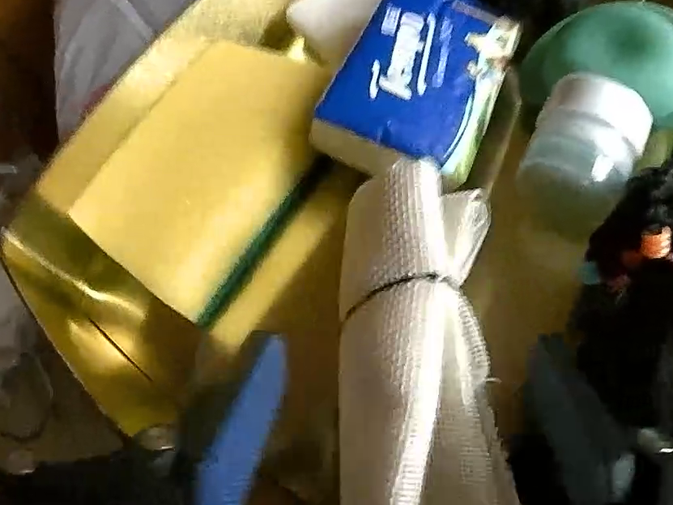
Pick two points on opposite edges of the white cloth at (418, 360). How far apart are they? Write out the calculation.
True span ≈ 3.6 cm
Edges: (339, 370), (487, 353)
Span in the image = sqrt((487 - 339)^2 + (370 - 353)^2) = 149 px
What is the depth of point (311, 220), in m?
0.18
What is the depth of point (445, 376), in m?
0.11
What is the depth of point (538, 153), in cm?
14.0
